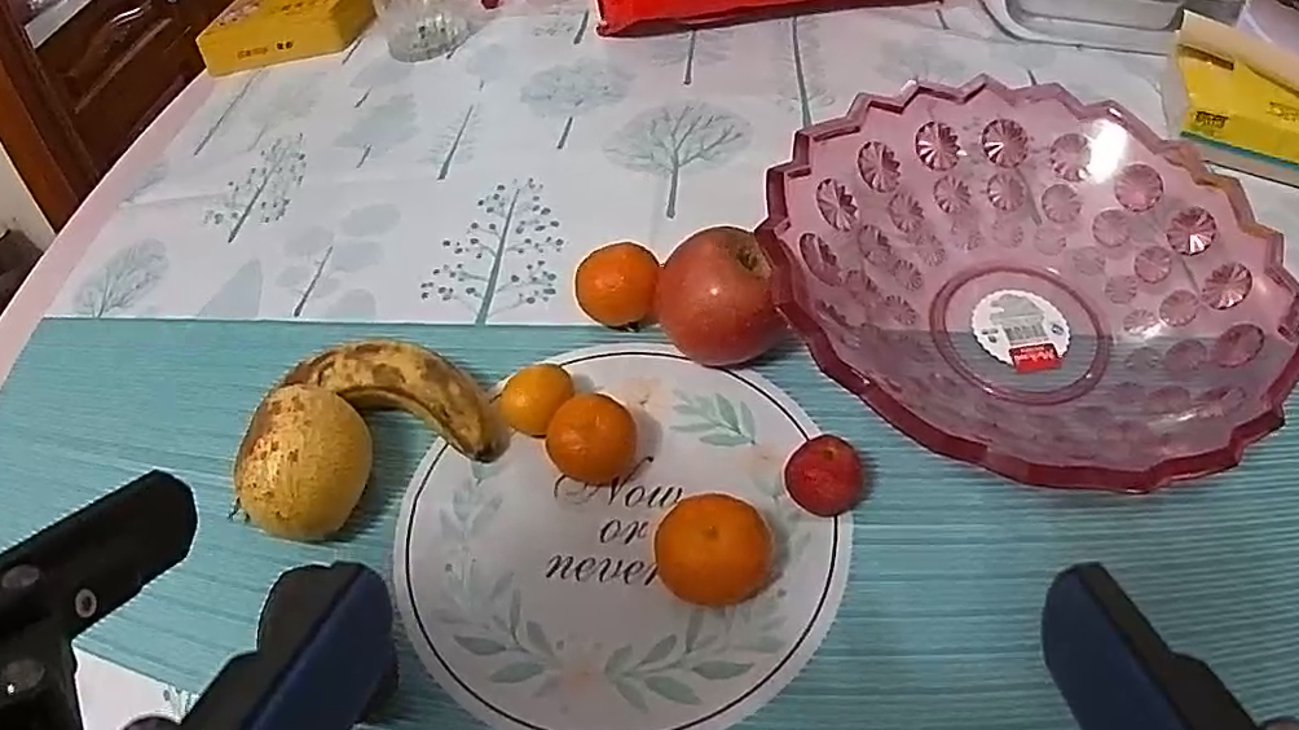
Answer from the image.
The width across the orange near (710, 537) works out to 46mm.
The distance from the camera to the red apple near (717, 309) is 357mm.
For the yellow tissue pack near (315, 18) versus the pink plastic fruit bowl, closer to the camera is the pink plastic fruit bowl.
